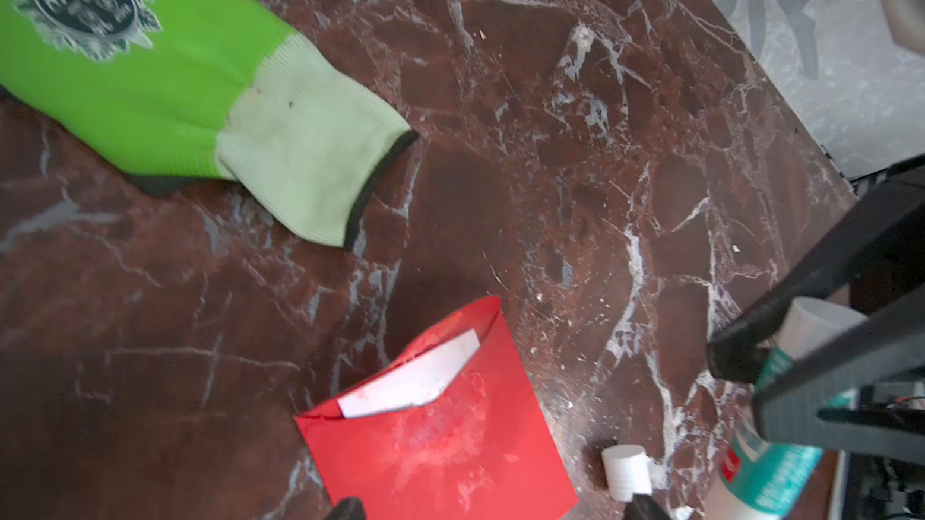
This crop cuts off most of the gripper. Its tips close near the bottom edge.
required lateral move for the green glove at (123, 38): left
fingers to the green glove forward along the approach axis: 0.12 meters
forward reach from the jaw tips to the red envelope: 0.08 meters
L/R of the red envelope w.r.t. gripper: left
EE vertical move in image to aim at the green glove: up
